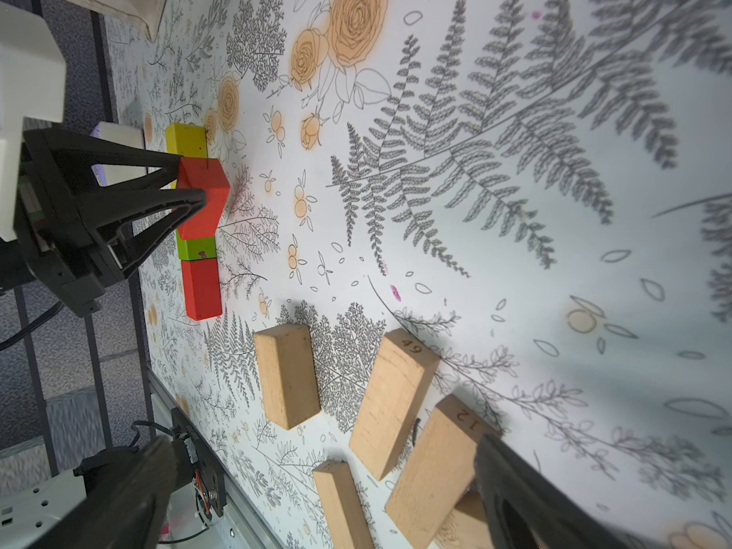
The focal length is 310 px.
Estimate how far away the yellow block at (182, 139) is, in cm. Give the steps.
Physical span ≈ 3.7 cm
Edge pixels: (166, 139), (206, 141)
Span in pixels = sqrt((206 - 166)^2 + (141 - 139)^2) = 40 px
Depth = focal length * physical span / span in pixels = 310 * 3.7 / 40 = 28.7 cm
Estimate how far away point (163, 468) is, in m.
0.088
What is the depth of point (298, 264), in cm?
21.8
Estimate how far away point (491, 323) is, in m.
0.125
